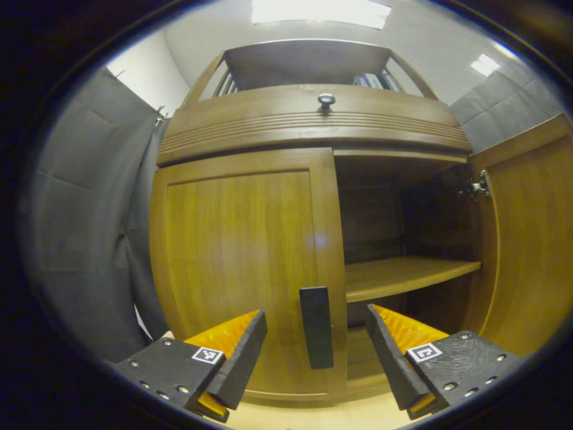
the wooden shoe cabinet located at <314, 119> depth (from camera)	259 mm
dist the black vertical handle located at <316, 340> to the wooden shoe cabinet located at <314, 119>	347 mm
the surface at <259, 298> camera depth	230 mm
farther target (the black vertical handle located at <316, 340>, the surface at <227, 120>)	The surface at <227, 120>
